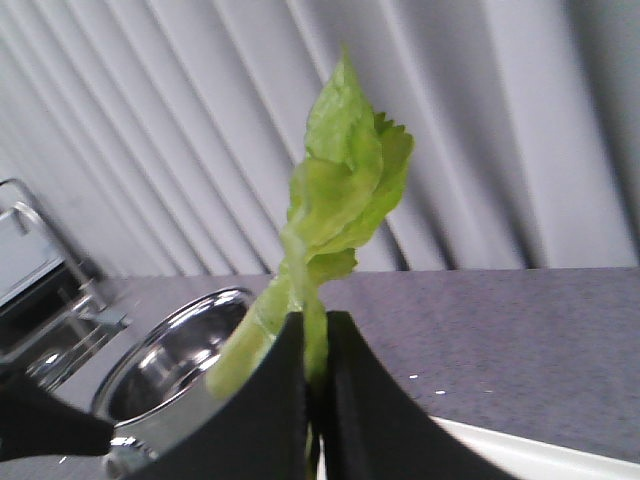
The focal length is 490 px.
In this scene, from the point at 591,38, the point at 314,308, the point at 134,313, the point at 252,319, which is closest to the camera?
the point at 314,308

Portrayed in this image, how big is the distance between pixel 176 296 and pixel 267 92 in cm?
69.3

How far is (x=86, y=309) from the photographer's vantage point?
4.989 ft

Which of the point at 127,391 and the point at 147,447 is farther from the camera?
the point at 127,391

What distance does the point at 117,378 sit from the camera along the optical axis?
26.81 inches

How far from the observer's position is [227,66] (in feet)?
2.614

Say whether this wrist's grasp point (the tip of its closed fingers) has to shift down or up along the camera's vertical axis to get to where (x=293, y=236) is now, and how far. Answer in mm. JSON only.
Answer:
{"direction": "up", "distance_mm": 28}

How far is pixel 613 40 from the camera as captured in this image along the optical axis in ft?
1.540

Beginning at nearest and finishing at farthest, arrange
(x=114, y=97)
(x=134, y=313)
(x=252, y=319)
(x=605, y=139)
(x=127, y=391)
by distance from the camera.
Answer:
1. (x=252, y=319)
2. (x=605, y=139)
3. (x=127, y=391)
4. (x=114, y=97)
5. (x=134, y=313)

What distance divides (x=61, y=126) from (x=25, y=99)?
13.8 cm

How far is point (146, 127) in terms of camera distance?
102.6 centimetres

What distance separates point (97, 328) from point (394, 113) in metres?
1.108

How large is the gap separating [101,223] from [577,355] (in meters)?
1.371

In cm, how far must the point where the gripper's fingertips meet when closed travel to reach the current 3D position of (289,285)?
1.8

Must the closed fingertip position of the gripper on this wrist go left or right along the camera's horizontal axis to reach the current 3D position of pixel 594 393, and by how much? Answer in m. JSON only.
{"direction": "right", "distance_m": 0.246}

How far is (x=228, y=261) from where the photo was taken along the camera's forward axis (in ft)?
3.900

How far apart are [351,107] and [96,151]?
1277 millimetres

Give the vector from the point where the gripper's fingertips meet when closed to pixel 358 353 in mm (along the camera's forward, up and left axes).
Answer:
(-26, 6, -7)

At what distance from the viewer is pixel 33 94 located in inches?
49.78

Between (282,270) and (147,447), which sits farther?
(147,447)

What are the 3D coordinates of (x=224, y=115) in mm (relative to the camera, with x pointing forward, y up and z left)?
(844, 189, 163)

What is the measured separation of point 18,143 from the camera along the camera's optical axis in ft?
4.996

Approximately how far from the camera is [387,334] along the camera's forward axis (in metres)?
0.682

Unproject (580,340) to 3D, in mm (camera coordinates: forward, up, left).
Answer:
(511, -116, -265)

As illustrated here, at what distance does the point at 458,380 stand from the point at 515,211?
0.752ft

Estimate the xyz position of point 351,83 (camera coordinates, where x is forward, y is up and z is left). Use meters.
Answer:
(0.120, 0.035, -0.007)
